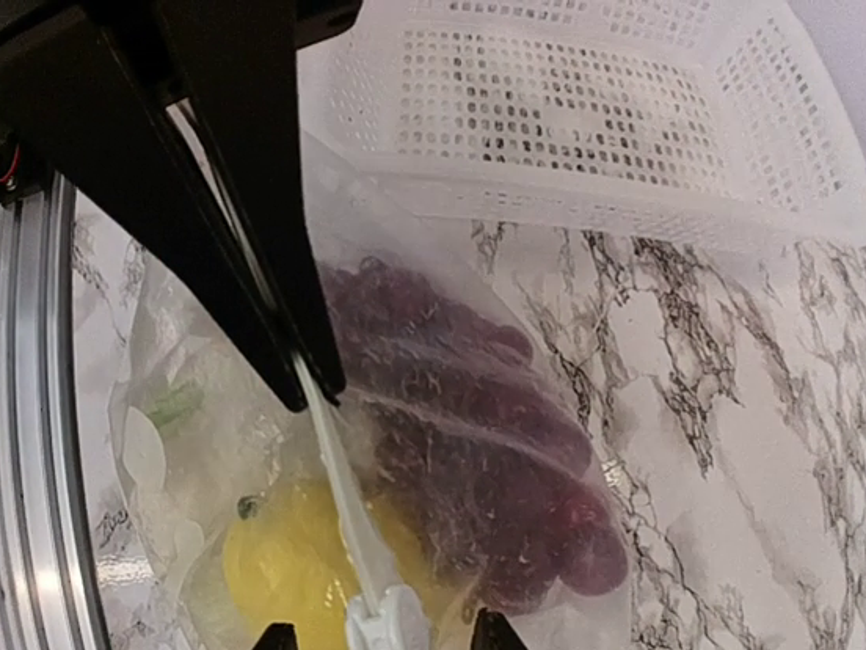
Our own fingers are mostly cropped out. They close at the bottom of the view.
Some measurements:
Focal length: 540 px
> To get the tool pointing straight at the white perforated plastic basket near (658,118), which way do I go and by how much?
right: 225 mm, then up: 113 mm
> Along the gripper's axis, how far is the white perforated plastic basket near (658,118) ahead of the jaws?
340 mm
